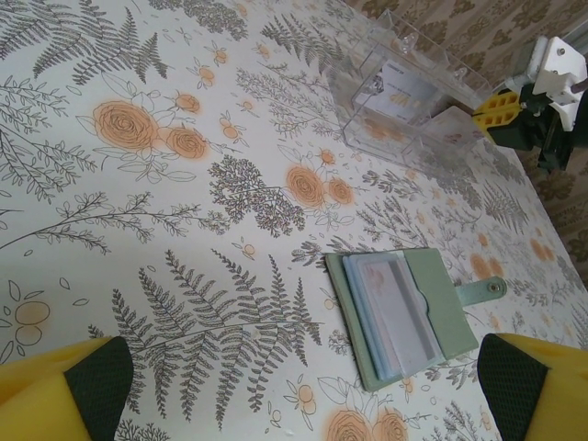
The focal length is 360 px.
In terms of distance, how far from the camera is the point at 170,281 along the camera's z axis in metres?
0.207

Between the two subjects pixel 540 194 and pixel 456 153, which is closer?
pixel 456 153

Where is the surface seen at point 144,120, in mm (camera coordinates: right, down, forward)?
(-106, -70, 247)

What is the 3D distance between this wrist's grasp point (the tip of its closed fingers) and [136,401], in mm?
122

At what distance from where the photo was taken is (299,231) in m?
0.285

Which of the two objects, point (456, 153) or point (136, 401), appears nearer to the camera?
point (136, 401)

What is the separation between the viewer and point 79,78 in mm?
232

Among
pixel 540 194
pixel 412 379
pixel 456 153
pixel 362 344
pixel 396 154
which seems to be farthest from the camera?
pixel 540 194

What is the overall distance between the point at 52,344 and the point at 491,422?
0.345 metres

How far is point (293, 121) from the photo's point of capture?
13.62 inches

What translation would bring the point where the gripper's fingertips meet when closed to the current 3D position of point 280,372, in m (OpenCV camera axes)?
(-0.012, 0.059, 0.127)

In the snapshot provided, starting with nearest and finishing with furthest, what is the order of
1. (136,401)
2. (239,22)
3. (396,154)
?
(136,401), (239,22), (396,154)

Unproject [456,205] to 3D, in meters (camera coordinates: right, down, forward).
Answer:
(0.210, -0.021, 0.470)

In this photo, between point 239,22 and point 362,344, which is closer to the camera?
point 362,344

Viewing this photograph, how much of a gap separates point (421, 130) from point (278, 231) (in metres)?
0.274

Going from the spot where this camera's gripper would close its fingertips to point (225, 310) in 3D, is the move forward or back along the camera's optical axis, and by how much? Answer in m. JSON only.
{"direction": "forward", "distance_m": 0.125}

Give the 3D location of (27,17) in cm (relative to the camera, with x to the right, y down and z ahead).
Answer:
(-17.5, -13.2, 23.1)

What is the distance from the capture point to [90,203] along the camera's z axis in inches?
7.88

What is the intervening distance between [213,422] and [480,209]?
468mm

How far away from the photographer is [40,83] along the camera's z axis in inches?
8.49

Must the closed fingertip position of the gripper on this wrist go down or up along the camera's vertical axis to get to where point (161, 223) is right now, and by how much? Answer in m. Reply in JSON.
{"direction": "up", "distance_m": 0.033}

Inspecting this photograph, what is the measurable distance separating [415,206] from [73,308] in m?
0.344

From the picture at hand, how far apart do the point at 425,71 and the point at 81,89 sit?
32.0 cm

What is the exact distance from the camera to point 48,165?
196 mm

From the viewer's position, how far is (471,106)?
435 mm

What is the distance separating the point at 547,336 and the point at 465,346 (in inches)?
8.03

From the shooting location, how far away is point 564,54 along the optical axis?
0.957 feet
